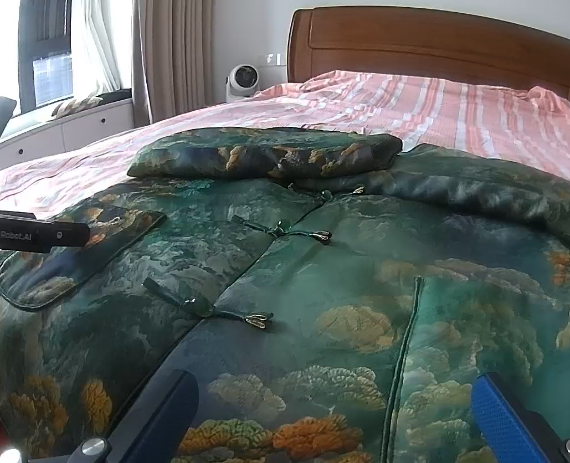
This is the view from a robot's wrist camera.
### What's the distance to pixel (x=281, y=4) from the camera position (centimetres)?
Approximately 191.5 cm.

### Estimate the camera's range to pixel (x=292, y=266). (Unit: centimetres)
Approximately 21.8 cm.

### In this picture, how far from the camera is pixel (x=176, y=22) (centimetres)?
Approximately 188.0 cm.

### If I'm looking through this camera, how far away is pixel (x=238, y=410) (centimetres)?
Approximately 13.1 cm.

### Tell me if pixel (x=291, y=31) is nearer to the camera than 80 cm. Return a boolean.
False

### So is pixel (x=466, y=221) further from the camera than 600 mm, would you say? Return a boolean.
False

